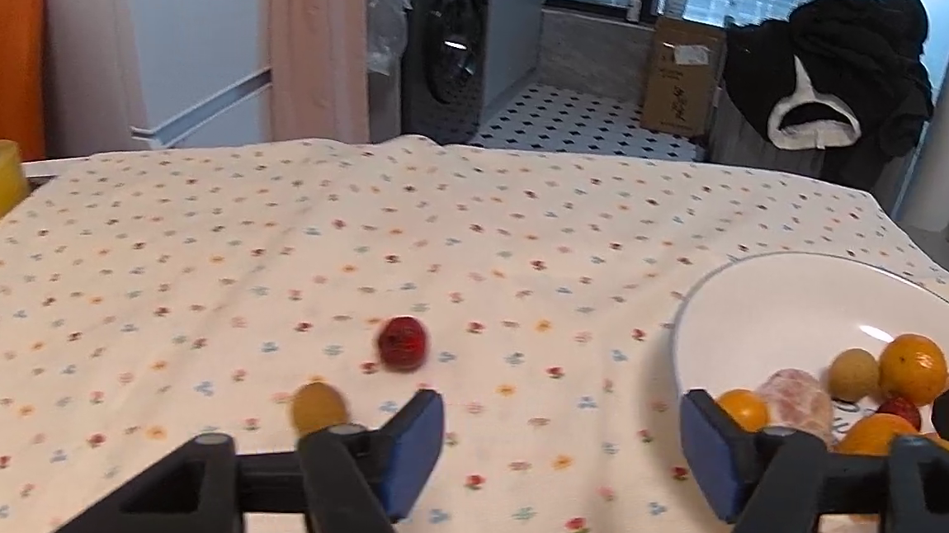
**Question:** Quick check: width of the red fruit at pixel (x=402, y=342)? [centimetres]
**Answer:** 2.5 centimetres, roughly.

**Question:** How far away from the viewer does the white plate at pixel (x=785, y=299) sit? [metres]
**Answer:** About 0.314 metres from the camera.

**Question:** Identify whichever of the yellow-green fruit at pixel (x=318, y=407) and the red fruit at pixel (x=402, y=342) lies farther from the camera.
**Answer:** The red fruit sits farther back.

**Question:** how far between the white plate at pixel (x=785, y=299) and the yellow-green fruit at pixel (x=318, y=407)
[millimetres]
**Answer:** It's about 236 millimetres.

